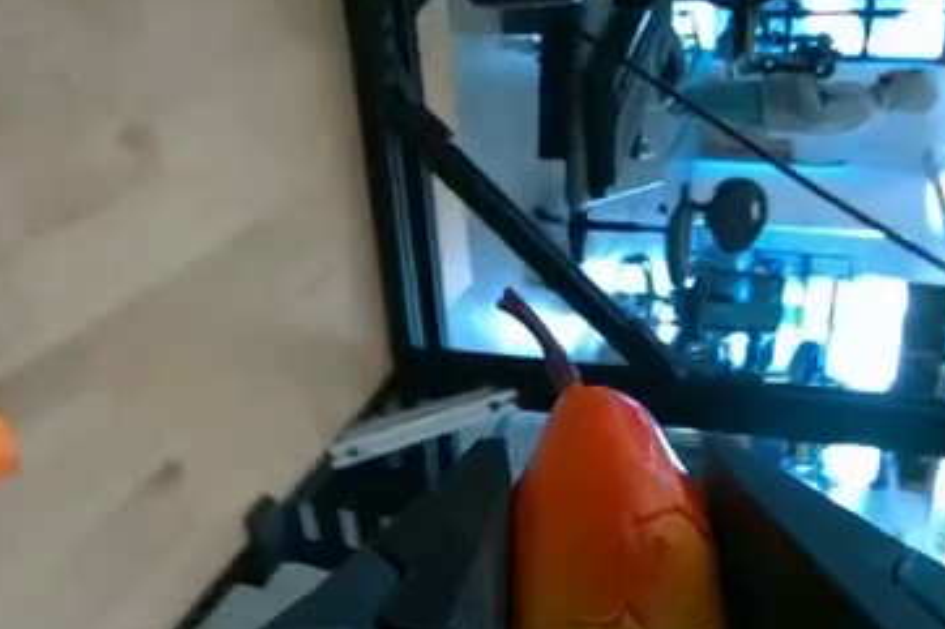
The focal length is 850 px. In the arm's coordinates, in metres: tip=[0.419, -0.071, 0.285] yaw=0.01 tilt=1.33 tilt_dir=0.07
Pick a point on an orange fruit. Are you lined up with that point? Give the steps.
Orange fruit: at (609, 536)
Going straight down, the gripper lands: left of the picture
Error right in the picture ≈ -0.019 m, ignoring height (the point only appears right of the landing spot because of the viewpoint)
Error up in the picture ≈ 0.001 m
Picture right, in the arm's axes = (cos(yaw), sin(yaw)) = (cos(0.01), sin(0.01)) = (1.000, 0.010)
Picture up, in the arm's axes = (-sin(yaw), cos(yaw)) = (-0.010, 1.000)
Move = error right × picture right + error up × picture up = -0.019 × (1.000, 0.010) + 0.001 × (-0.010, 1.000) = (-0.019, 0.001) m
New position = tip + move = (0.419, -0.071) + (-0.019, 0.001) = (0.400, -0.070) m
Distance to move = √((-0.019)² + 0.001²) = 0.019 m
Lined up (within 0.02 m)? 0.019 < 0.02, so yes
